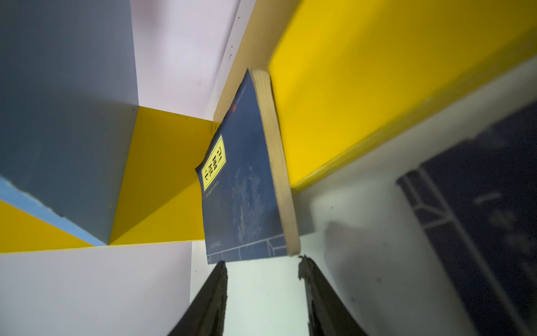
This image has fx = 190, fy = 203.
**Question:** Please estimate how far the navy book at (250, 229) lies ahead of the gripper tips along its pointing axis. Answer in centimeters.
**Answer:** 4.4

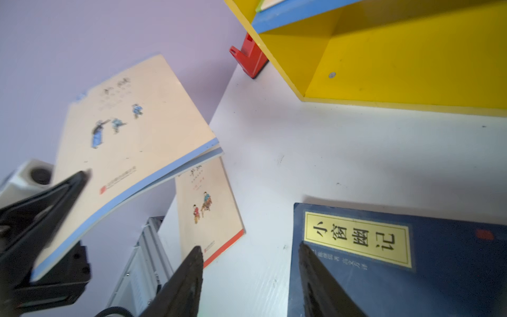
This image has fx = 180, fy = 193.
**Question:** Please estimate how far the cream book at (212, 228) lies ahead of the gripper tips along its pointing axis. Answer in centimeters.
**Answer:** 17.7

